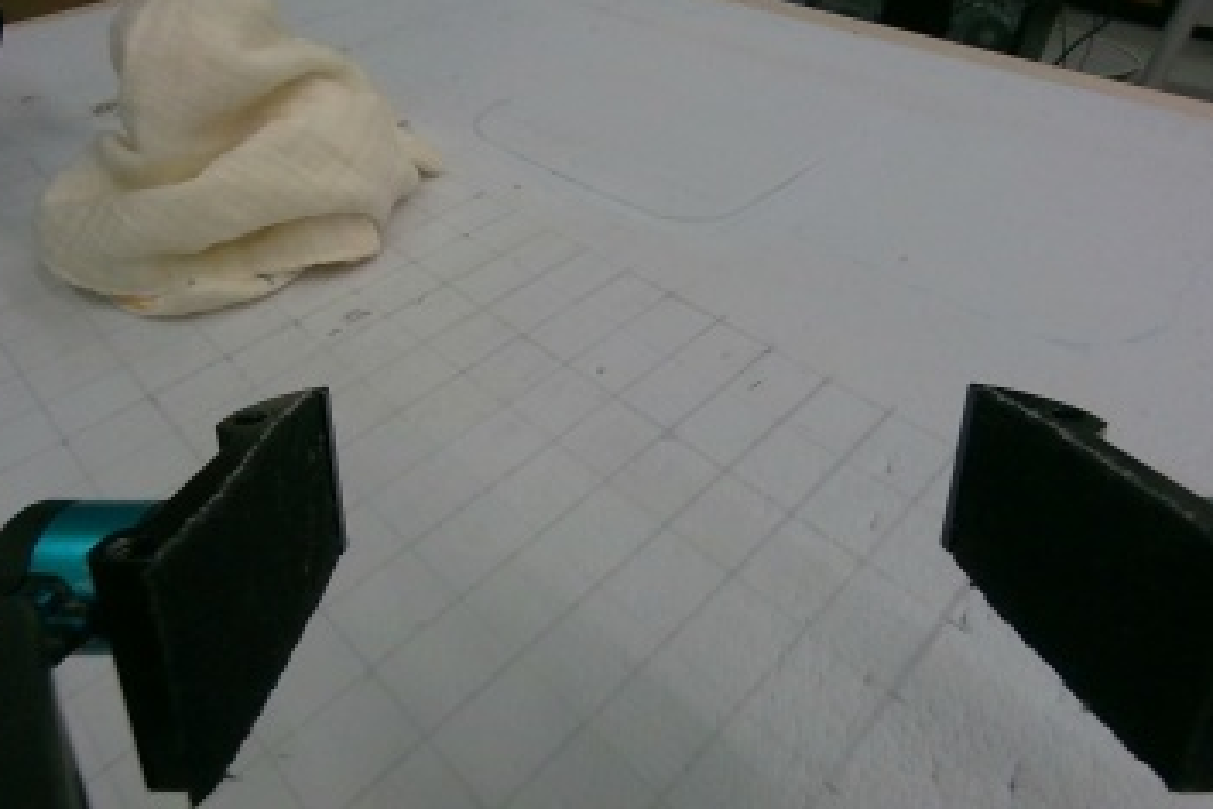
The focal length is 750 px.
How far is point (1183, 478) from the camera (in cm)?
18.3
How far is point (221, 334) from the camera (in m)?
0.24
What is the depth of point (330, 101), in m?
0.25
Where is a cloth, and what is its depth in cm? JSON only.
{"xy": [227, 162], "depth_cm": 23.2}
